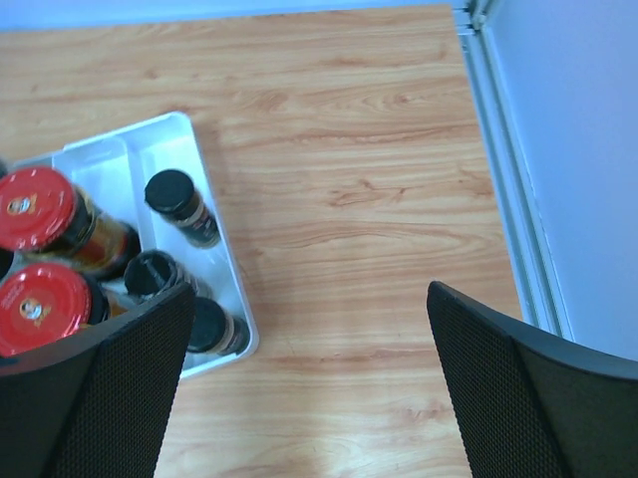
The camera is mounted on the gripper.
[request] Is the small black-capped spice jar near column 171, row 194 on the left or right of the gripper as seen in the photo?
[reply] left
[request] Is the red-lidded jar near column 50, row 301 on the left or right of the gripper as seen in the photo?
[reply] left
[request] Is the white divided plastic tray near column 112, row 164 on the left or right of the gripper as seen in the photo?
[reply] left
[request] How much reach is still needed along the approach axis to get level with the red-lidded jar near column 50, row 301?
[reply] about 5.1 centimetres
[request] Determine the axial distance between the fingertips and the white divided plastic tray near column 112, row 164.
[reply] about 26.9 centimetres
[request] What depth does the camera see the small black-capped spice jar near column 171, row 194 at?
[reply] about 31.5 centimetres
